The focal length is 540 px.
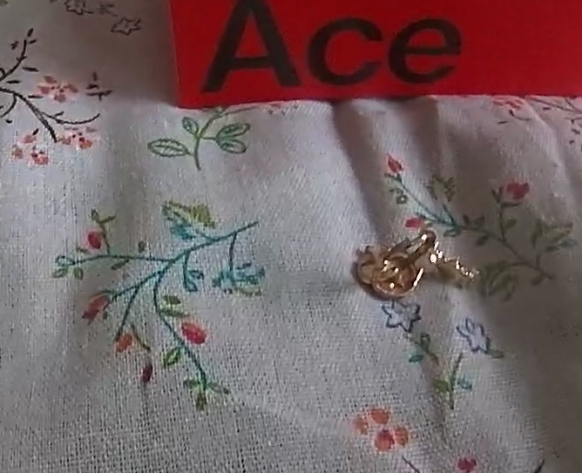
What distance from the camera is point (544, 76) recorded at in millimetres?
188

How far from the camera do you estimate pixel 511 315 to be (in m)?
0.145

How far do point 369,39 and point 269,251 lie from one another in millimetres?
68

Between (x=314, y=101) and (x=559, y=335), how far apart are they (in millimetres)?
94

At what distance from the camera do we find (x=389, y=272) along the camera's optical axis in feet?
0.487

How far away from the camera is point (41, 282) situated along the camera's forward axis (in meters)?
0.134

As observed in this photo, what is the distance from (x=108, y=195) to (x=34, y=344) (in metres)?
0.043

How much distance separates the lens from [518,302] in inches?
5.75

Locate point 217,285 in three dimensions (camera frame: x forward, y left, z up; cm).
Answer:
(13.8, 1.6, -1.0)

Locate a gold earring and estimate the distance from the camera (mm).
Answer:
(409, 266), 150 mm

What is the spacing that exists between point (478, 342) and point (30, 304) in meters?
0.100

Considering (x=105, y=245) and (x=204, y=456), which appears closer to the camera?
(x=204, y=456)

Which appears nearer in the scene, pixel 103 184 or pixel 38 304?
pixel 38 304

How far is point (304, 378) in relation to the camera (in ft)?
0.413

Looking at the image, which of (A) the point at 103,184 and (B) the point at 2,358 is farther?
(A) the point at 103,184

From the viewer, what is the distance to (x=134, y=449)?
4.36 inches

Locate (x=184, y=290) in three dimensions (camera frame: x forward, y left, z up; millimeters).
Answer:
(136, 23, -12)

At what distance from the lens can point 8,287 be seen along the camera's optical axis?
13.2 cm
